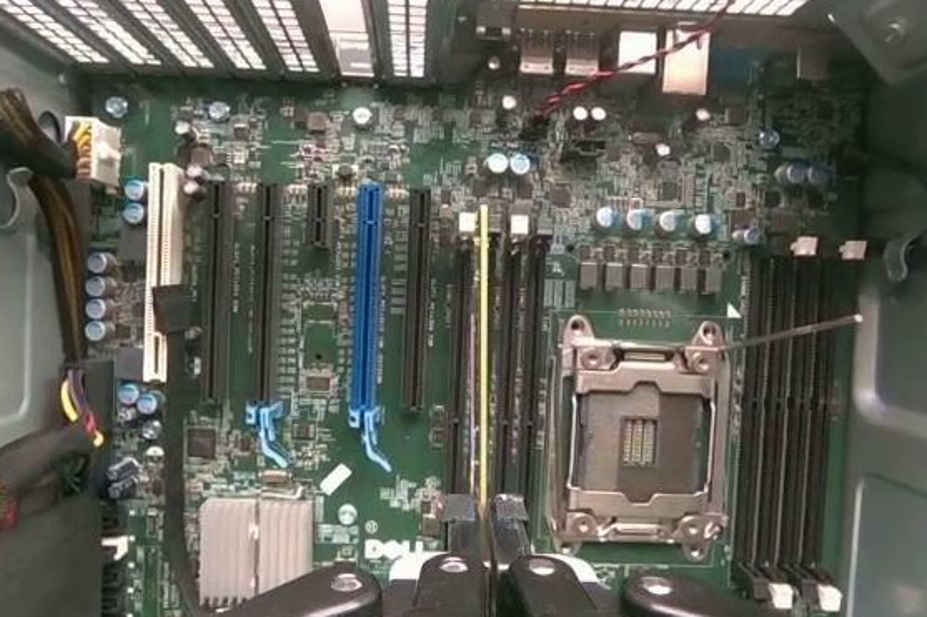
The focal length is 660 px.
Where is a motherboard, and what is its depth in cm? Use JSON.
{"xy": [460, 291], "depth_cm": 27.3}
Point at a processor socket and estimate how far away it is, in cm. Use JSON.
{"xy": [638, 424], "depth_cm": 27.6}
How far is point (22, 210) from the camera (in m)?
0.223
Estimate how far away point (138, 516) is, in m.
0.275
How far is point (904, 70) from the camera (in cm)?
22.0
